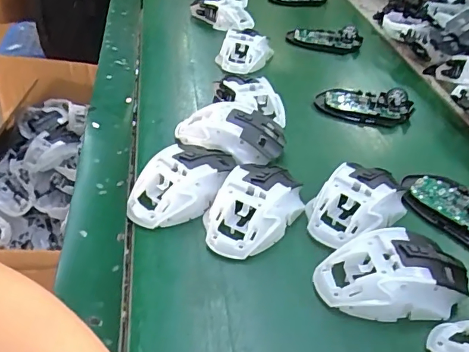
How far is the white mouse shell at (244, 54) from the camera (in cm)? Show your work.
Edges: (217, 54), (273, 54)
Actual size: about 7.8 cm
Size in pixels = 273 - 217 = 56 px
Focal length: about 470 px
Distance = focal length * actual size / size in pixels = 470 * 7.8 / 56 = 65.5 cm
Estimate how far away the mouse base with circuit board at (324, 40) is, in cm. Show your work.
Edges: (287, 41), (362, 37)
Actual size: about 11.7 cm
Size in pixels = sqrt((362 - 287)^2 + (41 - 37)^2) = 75 px
Distance = focal length * actual size / size in pixels = 470 * 11.7 / 75 = 73.3 cm
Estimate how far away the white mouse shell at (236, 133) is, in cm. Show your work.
Edges: (182, 120), (281, 155)
Actual size: about 11.0 cm
Size in pixels = sqrt((281 - 182)^2 + (155 - 120)^2) = 105 px
Distance = focal length * actual size / size in pixels = 470 * 11.0 / 105 = 49.2 cm
